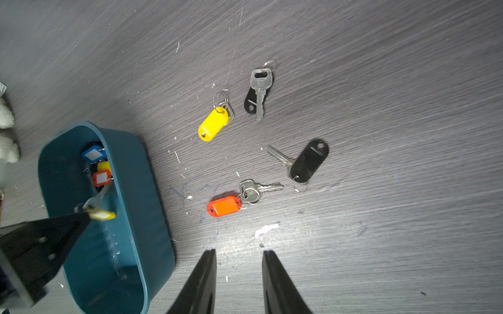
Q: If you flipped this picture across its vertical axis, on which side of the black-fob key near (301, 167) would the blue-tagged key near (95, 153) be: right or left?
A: right
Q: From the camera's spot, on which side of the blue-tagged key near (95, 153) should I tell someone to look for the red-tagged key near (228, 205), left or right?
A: right
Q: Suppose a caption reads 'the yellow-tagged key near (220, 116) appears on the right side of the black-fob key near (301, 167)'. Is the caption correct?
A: no
